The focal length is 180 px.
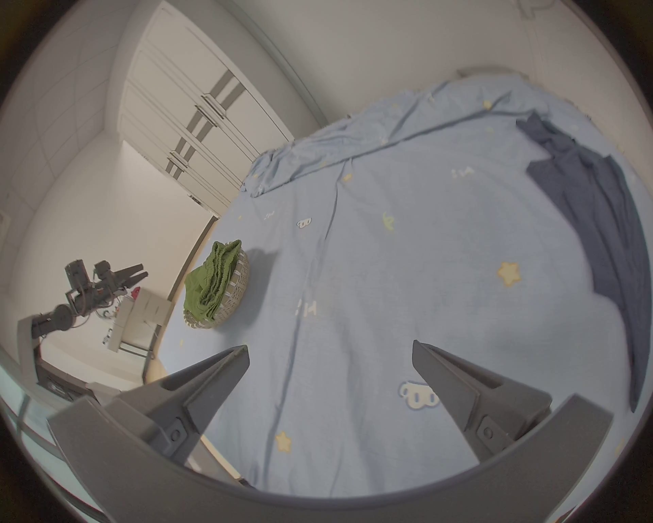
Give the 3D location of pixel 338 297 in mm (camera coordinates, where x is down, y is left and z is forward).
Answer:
(62, -23, 303)

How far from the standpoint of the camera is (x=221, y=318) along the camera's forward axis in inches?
15.46

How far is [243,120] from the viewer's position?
94.5 centimetres

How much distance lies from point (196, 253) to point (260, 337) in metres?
3.578

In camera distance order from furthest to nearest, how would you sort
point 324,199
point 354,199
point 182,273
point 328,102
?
point 182,273
point 328,102
point 324,199
point 354,199

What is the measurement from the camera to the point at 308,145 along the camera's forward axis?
68.6 centimetres

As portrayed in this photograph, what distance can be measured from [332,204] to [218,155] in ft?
4.732

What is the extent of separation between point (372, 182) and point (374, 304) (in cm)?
31.2

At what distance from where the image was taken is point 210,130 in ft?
3.345

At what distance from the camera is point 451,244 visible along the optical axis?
0.242 m

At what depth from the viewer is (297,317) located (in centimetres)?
32.5

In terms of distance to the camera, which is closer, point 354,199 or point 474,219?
point 474,219

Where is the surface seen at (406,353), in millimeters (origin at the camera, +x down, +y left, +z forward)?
(121, -107, 204)

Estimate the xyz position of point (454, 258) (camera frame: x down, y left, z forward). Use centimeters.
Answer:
(-0.4, -19.4, 22.9)

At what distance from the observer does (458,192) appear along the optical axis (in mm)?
275

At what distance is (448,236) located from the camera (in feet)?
0.824

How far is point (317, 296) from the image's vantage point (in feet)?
1.071

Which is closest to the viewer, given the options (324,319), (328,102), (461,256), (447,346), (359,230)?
(447,346)

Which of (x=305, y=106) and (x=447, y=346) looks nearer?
(x=447, y=346)

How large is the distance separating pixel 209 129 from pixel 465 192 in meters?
1.654

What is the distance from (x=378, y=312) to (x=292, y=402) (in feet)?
0.672

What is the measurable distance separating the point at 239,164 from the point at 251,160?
0.141 m

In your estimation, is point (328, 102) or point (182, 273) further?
point (182, 273)
